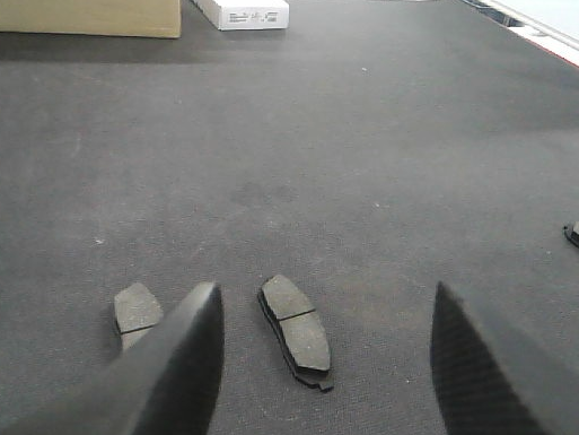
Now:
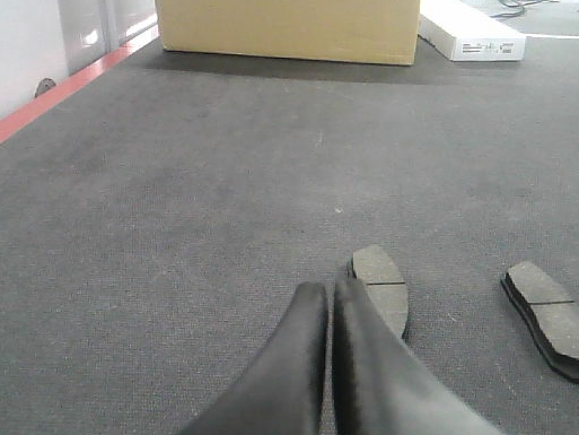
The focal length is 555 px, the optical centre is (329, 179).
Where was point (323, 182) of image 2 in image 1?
[82, 205]
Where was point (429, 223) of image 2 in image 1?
[194, 241]
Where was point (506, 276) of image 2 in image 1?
[261, 292]
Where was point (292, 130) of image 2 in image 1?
[44, 137]
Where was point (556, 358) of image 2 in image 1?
[299, 370]
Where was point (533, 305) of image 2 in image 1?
[281, 321]
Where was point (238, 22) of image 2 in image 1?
out of view
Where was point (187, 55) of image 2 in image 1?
out of view
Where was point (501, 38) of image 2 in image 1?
[266, 7]
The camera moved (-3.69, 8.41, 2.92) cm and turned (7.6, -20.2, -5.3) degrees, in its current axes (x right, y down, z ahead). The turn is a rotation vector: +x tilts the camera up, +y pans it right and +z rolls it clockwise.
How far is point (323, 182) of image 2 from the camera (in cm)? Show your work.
Match in image 1: (82, 205)
Lens distortion: small
Corrected for the turn = (82, 205) rotated by (-7.6, 20.2, 5.3) degrees = (286, 262)
Disparity in y = 262 - 182 = 80 px
Pixels from centre = 262 - 179 = 83 px
Depth = (focal length · move down - pixels from centre · move ahead) / disparity = (555 · 8.41 - 83 · 2.92) / 80 = (4667.55 - 242.36) / 80 = 4425.19 / 80 = 55.3 cm
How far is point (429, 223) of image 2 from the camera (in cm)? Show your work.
Match in image 1: (194, 241)
Lens distortion: small
Corrected for the turn = (194, 241) rotated by (-7.6, 20.2, 5.3) degrees = (383, 312)
Disparity in y = 312 - 223 = 89 px
Pixels from centre = 312 - 179 = 133 px
Depth = (focal length · move down - pixels from centre · move ahead) / disparity = (555 · 8.41 - 133 · 2.92) / 89 = (4667.55 - 388.36) / 89 = 4279.19 / 89 = 48.1 cm
